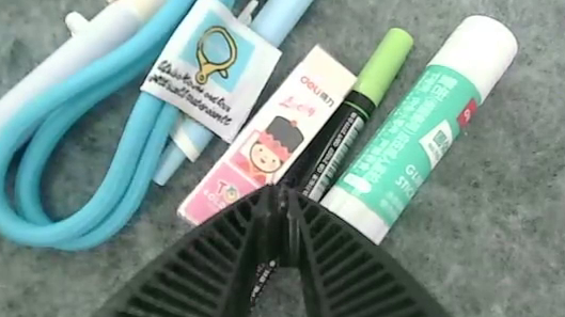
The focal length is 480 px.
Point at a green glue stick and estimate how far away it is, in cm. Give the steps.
Location: (419, 131)
Endpoints: (398, 105), (452, 144)
Size in the image = sqrt((452 - 398)^2 + (144 - 105)^2) = 67 px
Real size: about 1.8 cm
Depth = focal length * real size / size in the image = 480 * 1.8 / 67 = 12.9 cm
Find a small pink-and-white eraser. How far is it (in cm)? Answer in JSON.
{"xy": [270, 147], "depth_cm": 12.7}
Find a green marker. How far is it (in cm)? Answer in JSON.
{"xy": [356, 111], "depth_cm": 14.0}
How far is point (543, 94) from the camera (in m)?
0.16
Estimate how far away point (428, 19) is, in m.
0.16
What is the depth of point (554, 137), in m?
0.16
